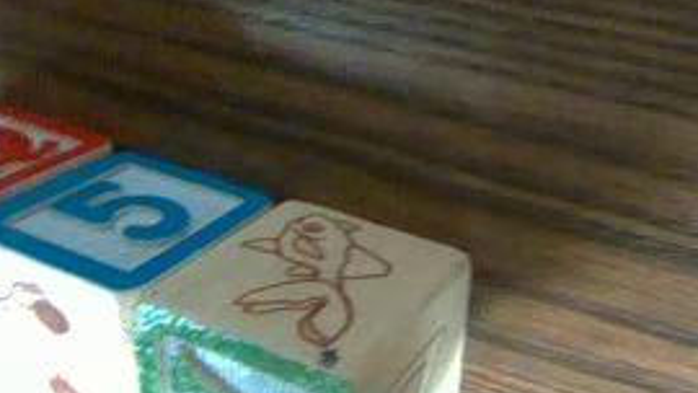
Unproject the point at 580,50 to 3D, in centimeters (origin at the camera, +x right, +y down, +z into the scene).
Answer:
(2.6, -1.6, 9.1)

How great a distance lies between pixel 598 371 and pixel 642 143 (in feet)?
0.105

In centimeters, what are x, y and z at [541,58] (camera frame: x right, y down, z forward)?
(2.2, -1.6, 9.4)

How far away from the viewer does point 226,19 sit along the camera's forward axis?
11.7cm

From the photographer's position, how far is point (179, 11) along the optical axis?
4.74 inches

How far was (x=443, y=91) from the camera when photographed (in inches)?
4.04

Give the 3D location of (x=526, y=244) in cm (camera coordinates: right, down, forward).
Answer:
(2.3, 0.6, 10.5)

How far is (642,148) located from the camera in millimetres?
92

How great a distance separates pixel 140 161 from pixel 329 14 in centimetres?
4.2

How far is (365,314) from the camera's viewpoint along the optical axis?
0.098 meters

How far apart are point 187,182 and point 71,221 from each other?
17mm

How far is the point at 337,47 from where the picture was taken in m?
0.108

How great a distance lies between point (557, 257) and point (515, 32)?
29 mm

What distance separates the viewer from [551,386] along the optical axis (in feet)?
0.364

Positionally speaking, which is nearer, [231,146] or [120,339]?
[120,339]

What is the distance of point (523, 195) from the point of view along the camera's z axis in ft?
0.335

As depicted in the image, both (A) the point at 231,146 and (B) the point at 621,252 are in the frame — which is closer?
(B) the point at 621,252

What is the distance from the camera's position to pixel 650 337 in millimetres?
100

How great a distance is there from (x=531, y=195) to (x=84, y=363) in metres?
0.060

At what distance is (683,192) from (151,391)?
0.067 meters

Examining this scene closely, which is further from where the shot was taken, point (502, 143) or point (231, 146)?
point (231, 146)
